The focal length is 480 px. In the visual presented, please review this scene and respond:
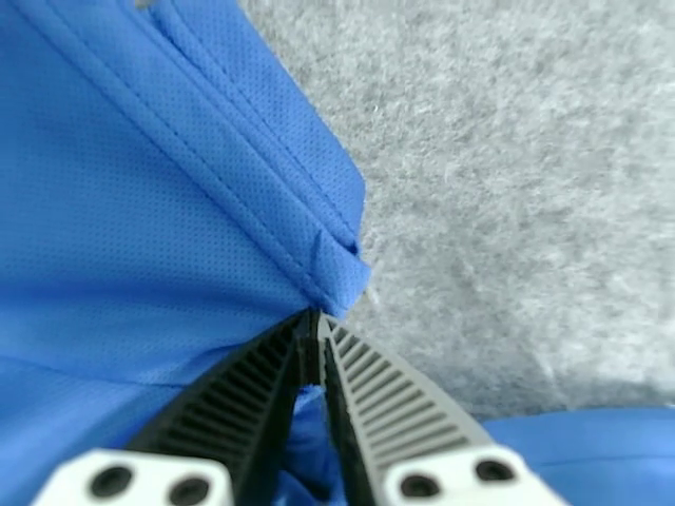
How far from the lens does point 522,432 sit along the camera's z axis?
0.422 ft

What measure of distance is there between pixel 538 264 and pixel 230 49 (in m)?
0.093

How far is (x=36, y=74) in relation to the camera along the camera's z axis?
11.2 centimetres

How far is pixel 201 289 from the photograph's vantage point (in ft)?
0.407

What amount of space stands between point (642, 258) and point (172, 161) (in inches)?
4.86

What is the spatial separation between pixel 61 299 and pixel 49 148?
3.7cm

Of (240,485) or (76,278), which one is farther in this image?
(76,278)

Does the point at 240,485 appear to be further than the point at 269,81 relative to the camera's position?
No

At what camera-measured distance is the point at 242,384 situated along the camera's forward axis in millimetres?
96

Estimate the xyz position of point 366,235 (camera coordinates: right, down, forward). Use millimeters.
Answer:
(9, -3, 118)

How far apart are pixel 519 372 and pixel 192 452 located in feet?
0.300

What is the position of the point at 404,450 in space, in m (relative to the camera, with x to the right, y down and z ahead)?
(0.013, 0.033, 0.079)

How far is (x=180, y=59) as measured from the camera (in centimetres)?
11.4

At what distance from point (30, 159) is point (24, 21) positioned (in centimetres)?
3.2

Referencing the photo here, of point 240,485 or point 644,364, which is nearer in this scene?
point 240,485

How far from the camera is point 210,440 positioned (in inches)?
3.27

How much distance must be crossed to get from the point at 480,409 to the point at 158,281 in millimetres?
94

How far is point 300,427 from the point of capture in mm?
126

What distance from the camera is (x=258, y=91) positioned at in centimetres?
11.6

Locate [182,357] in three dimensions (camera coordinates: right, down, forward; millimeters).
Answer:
(-38, 28, 126)

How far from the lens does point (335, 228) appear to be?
11.9 cm
